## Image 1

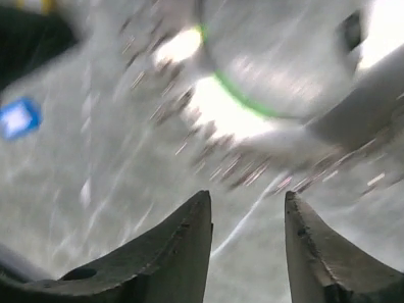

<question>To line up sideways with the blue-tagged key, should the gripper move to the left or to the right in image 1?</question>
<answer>left</answer>
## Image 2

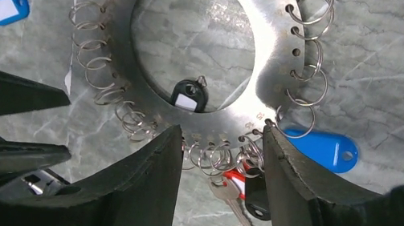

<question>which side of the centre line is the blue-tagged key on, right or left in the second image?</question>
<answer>right</answer>
